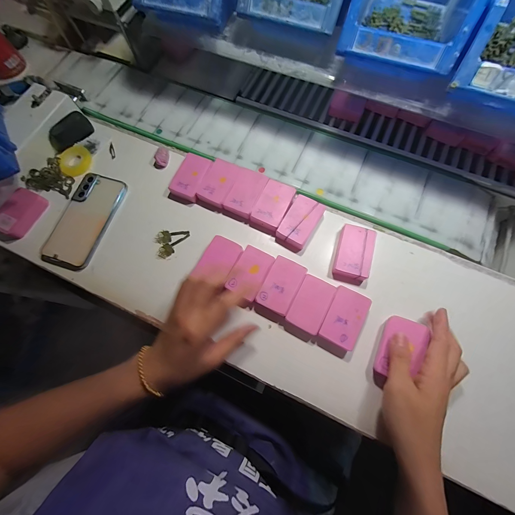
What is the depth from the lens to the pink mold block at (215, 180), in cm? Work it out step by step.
Edges: (229, 162), (207, 205)
Real size across the line of sight ~ 7.4 cm
Apparent size = sqrt((229 - 207)**2 + (205 - 162)**2) = 48 px
Focal length ~ 250 px
Distance from the camera = focal length * real size / apparent size = 250 * 7.4 / 48 = 38.5 cm
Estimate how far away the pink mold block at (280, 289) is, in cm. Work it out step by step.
Edges: (293, 261), (265, 317)
Real size across the line of sight ~ 8.4 cm
Apparent size = sqrt((293 - 265)**2 + (317 - 261)**2) = 63 px
Distance from the camera = focal length * real size / apparent size = 250 * 8.4 / 63 = 33.3 cm
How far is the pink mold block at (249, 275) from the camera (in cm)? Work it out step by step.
Edges: (268, 254), (242, 305)
Real size across the line of sight ~ 7.8 cm
Apparent size = sqrt((268 - 242)**2 + (305 - 254)**2) = 57 px
Distance from the camera = focal length * real size / apparent size = 250 * 7.8 / 57 = 34.2 cm
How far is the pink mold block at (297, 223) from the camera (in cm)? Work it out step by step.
Edges: (313, 200), (285, 247)
Real size across the line of sight ~ 8.0 cm
Apparent size = sqrt((313 - 285)**2 + (247 - 200)**2) = 55 px
Distance from the camera = focal length * real size / apparent size = 250 * 8.0 / 55 = 36.4 cm
